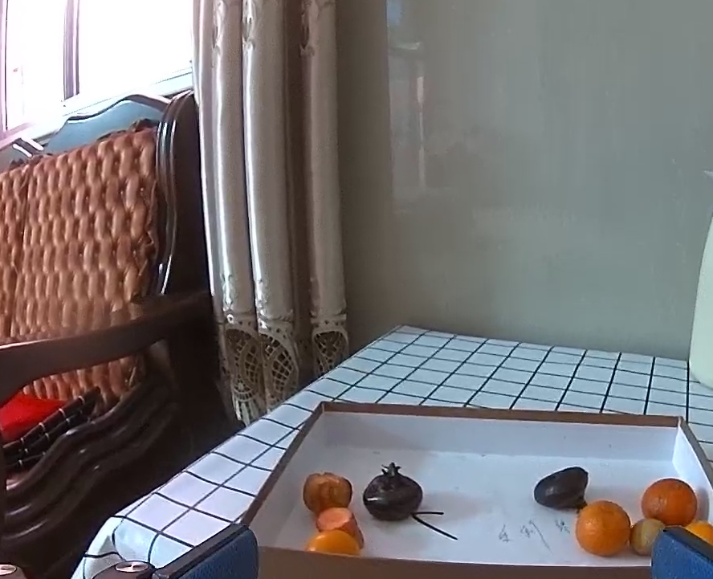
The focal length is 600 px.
How far does the camera sit from pixel 710,76?
Answer: About 24.8 inches.
Given pixel 364,381 and pixel 298,353, return the one closer to the camera.
Answer: Pixel 364,381.
Does pixel 514,340 sit beyond the 60 inches mark from the camera?
Answer: No.
For this image, determine the depth of pixel 317,287.
Answer: About 34.6 inches.
